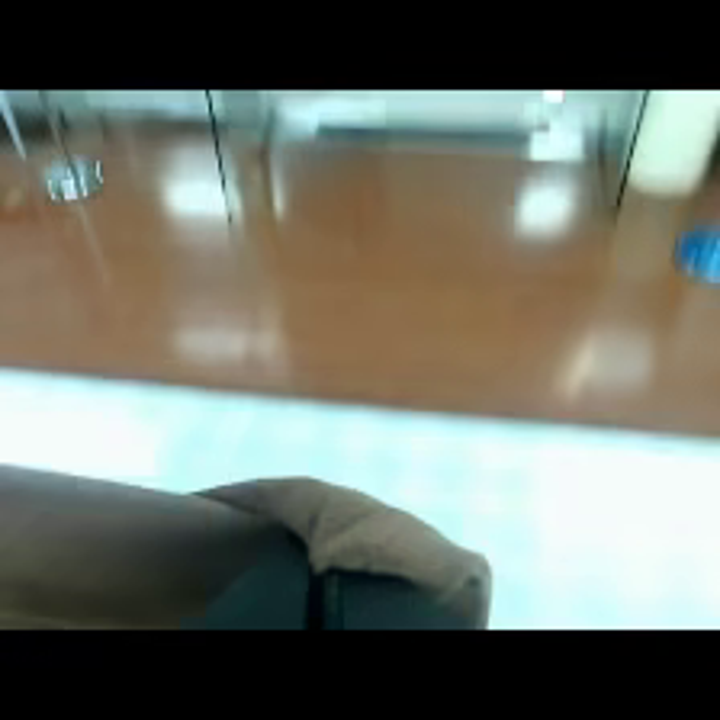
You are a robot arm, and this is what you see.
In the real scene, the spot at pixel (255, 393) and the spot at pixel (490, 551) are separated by 35.6 centimeters, point to point.
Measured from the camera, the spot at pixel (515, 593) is 73.1 centimeters away.
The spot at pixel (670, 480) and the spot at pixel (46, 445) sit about 72.2 centimeters from each other.
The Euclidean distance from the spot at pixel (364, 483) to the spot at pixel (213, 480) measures 17.2 centimeters.
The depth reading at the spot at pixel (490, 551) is 76.3 centimeters.
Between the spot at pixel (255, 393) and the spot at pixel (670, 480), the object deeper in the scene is the spot at pixel (255, 393).
